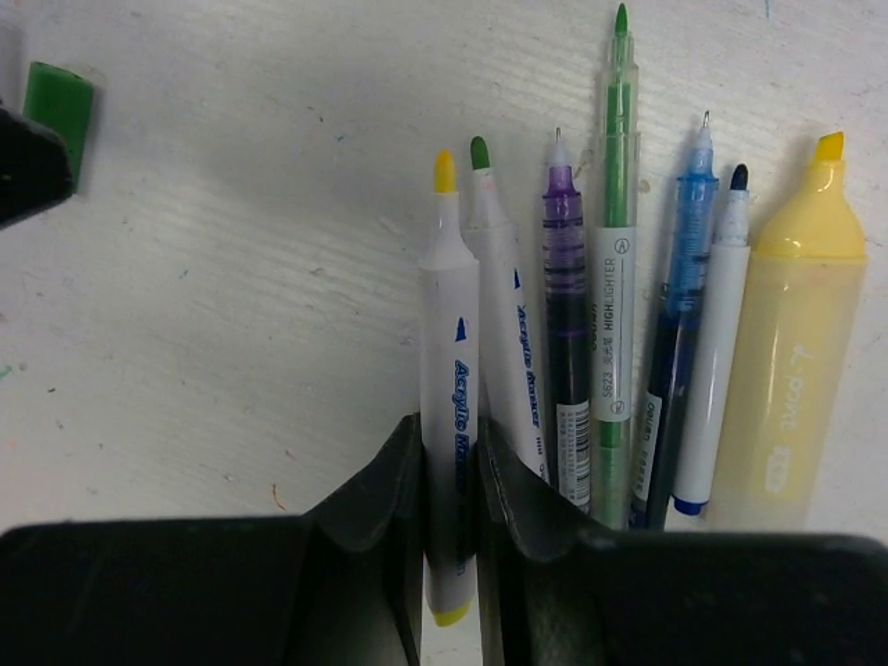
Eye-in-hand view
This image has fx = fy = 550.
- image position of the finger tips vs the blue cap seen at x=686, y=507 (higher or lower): higher
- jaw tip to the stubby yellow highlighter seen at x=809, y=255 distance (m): 0.09
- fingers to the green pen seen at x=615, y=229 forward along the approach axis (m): 0.02
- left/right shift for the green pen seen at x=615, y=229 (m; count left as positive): -0.04
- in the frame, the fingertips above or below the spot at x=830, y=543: above
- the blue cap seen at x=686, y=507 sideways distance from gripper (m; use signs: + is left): -0.06
